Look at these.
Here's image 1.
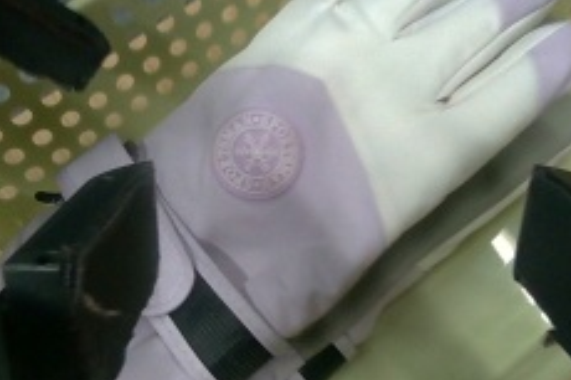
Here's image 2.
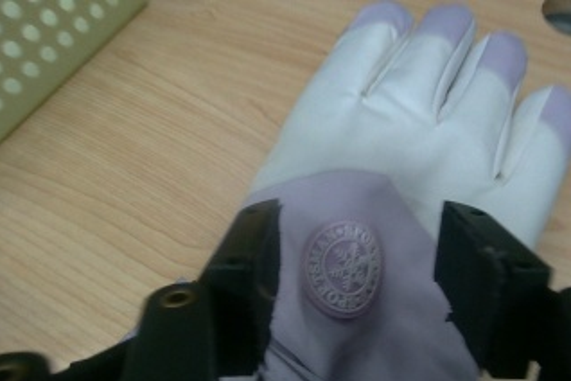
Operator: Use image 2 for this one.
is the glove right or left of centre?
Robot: Right.
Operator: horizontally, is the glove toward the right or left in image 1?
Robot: Right.
